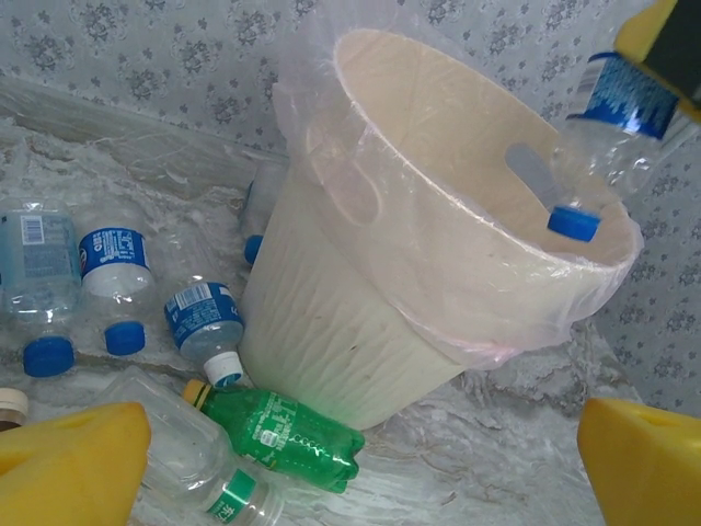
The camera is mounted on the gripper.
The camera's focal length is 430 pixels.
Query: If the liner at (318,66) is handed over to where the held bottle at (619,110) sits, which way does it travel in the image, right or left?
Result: right
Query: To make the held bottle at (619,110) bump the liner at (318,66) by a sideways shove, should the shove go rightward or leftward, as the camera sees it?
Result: leftward
